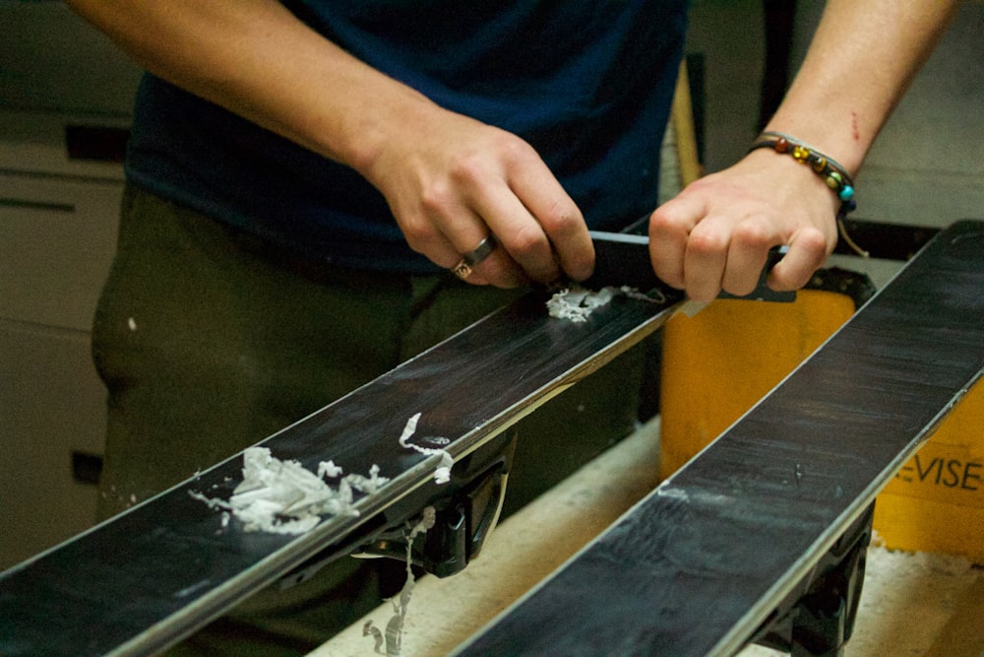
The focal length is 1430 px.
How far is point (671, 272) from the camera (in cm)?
64.4
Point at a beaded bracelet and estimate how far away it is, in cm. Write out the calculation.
Position in the image: (820, 168)
Endpoints: (771, 131), (867, 255)
Apparent size = sqrt((867 - 771)^2 + (255 - 131)^2) = 157 px
Actual size ≈ 7.5 cm
Distance from the camera = focal length * actual size / apparent size = 1430 * 7.5 / 157 = 68.3 cm
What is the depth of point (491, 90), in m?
0.72
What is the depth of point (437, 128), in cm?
61.9
